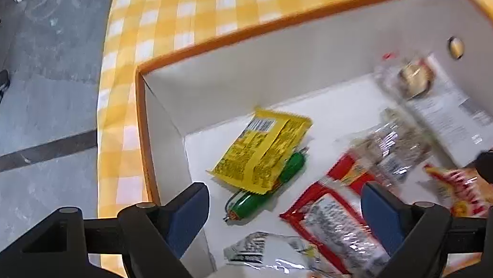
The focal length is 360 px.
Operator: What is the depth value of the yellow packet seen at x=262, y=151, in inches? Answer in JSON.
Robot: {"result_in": 11.7}
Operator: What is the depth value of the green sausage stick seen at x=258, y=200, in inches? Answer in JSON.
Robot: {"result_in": 11.4}
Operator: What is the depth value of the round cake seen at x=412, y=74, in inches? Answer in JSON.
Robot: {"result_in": 12.5}
